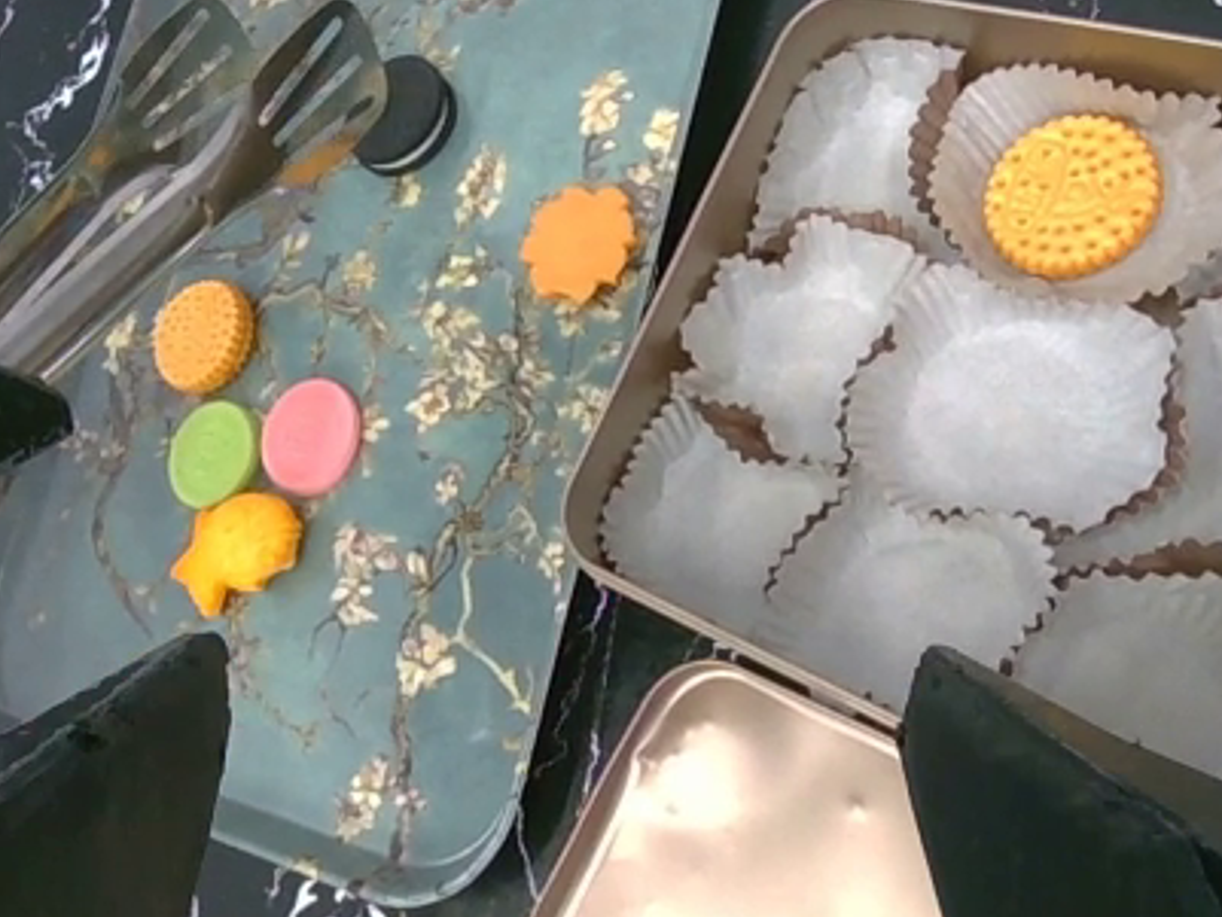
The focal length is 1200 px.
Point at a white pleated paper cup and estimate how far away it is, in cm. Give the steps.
Pixel: (1214, 187)
Endpoints: (1073, 298), (1117, 86)
Size in pixels = √((1117 − 1073)² + (298 − 86)²) = 217 px
Real size ≈ 5.8 cm
Distance = focal length × real size ÷ size in pixels = 1200 × 5.8 ÷ 217 = 32.1 cm
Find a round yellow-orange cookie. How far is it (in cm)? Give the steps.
Pixel: (205, 324)
Endpoints: (163, 377), (243, 297)
Size in pixels = √((243 − 163)² + (377 − 297)²) = 113 px
Real size ≈ 4.8 cm
Distance = focal length × real size ÷ size in pixels = 1200 × 4.8 ÷ 113 = 51.0 cm
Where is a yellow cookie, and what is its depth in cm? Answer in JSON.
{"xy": [1074, 199], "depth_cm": 33.4}
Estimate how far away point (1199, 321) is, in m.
0.301
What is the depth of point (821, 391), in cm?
34.1
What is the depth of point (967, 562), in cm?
31.5
